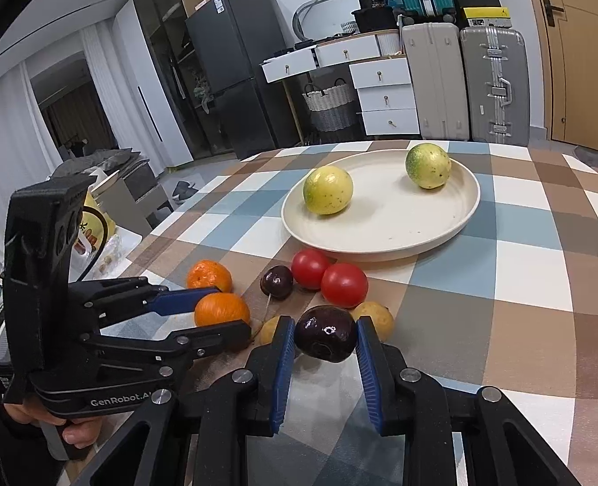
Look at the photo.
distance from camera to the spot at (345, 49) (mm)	1338
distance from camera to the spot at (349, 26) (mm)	1304
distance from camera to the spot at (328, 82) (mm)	1850
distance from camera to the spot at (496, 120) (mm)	1087
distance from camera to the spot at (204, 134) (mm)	2681
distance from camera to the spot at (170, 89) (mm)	2447
